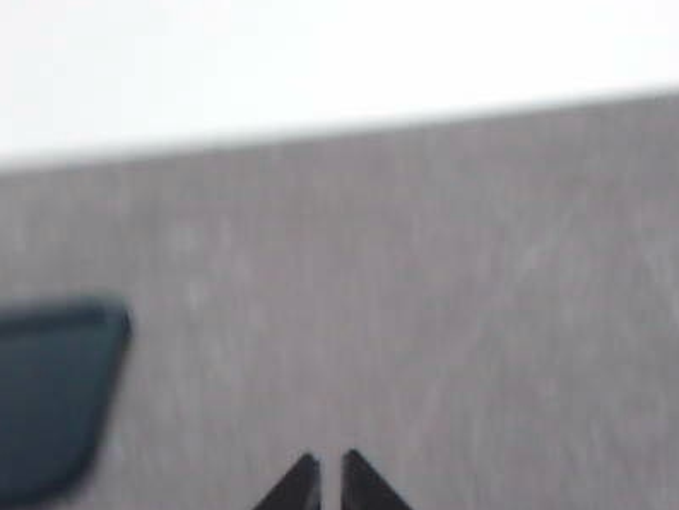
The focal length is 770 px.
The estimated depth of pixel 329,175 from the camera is 648 mm.
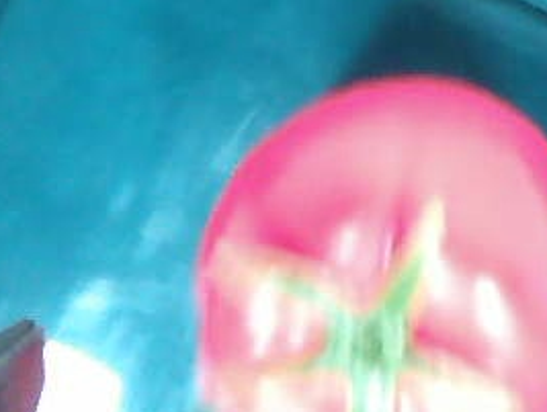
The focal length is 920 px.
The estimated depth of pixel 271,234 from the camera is 154 mm.
